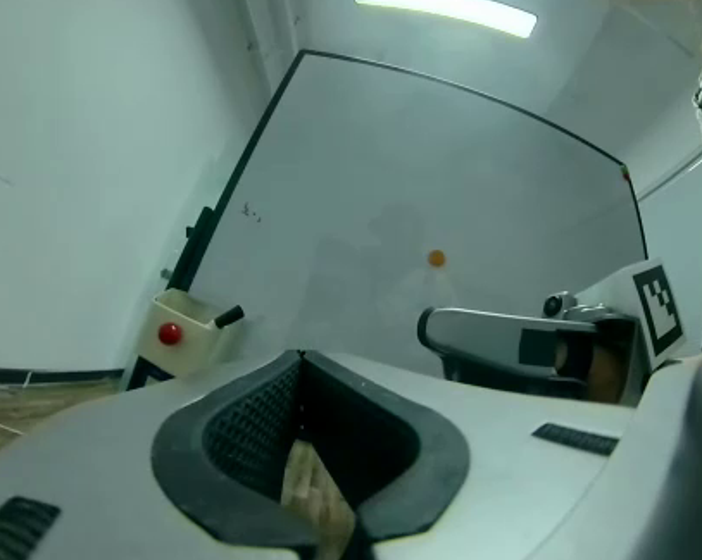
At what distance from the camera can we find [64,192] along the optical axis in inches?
34.52

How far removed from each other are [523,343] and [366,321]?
0.33 metres

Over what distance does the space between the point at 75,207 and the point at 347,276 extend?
174.9 centimetres

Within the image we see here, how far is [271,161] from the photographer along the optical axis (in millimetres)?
496

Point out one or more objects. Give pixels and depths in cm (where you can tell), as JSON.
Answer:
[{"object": "box", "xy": [185, 317]}, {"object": "marker", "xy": [226, 317], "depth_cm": 33.1}]

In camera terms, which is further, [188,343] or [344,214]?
[344,214]

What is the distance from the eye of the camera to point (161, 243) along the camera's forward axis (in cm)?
188.9

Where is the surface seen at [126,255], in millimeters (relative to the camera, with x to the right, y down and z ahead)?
(-1710, -117, 1550)

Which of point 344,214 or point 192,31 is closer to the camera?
point 344,214

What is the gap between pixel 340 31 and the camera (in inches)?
73.41

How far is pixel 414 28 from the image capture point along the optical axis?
176.8 centimetres

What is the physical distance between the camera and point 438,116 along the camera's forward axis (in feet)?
1.95

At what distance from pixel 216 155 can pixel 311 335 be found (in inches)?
99.78

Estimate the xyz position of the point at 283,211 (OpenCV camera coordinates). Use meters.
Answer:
(-0.129, -0.133, 0.480)

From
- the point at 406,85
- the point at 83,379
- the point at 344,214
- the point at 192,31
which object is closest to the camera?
the point at 344,214

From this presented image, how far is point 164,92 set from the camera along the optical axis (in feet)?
4.12

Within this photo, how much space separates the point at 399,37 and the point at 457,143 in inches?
93.36

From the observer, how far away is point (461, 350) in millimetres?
165
